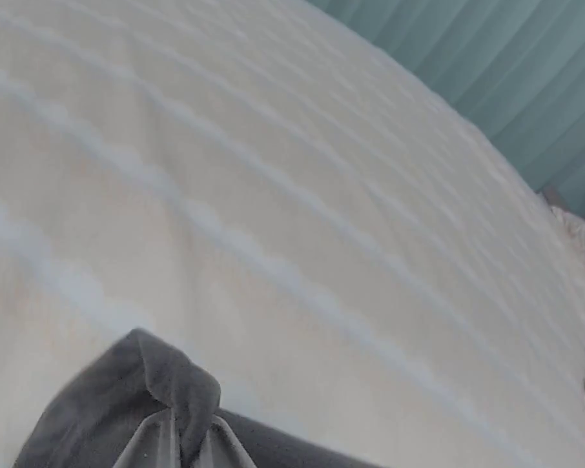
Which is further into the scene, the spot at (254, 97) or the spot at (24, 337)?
spot at (254, 97)
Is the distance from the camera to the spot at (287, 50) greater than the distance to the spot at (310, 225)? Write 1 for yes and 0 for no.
1
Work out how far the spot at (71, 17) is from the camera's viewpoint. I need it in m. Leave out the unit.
0.232
